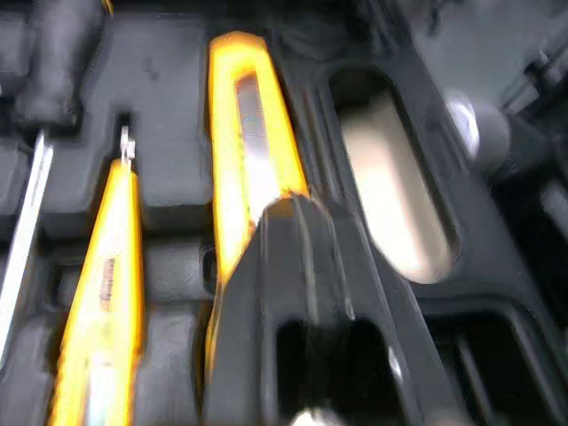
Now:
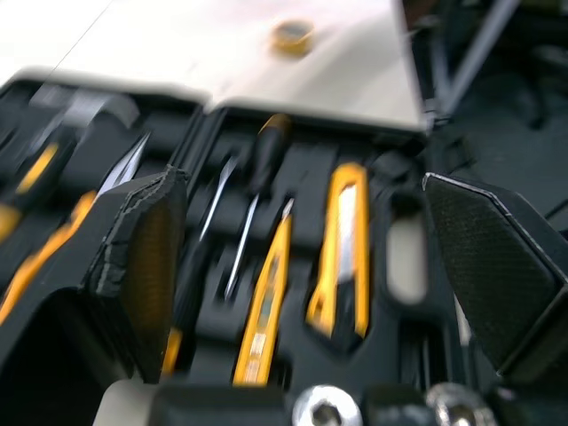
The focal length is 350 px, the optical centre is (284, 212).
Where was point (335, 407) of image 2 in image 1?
moved
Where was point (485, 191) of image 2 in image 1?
on the gripper
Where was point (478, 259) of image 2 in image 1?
on the gripper
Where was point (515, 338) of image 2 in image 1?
on the gripper
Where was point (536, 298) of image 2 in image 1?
on the gripper
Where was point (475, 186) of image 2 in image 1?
on the gripper
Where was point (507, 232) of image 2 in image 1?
on the gripper
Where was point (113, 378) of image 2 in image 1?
on the gripper
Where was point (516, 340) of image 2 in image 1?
on the gripper
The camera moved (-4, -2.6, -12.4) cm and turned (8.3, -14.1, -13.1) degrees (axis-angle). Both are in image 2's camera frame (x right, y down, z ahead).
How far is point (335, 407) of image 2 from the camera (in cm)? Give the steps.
Match in image 1: it moved, so can't triangulate
Depth by eye: about 5.9 cm
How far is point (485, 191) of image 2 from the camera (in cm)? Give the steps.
Match in image 1: it moves with the camera, so can't triangulate
Depth by eye: about 7.4 cm
